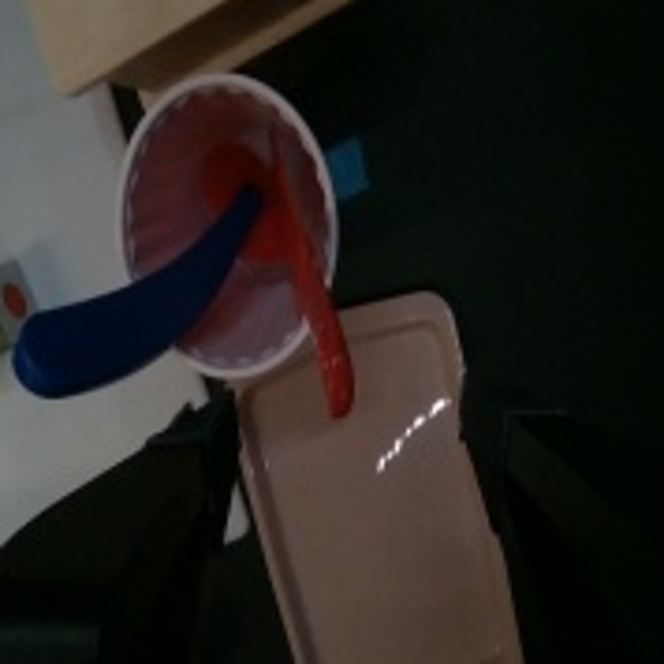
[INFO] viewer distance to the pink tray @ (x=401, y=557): 387 millimetres.
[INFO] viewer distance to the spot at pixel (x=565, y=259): 350 millimetres.
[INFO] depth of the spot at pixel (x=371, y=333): 363 millimetres.
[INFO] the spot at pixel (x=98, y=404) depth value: 377 millimetres.
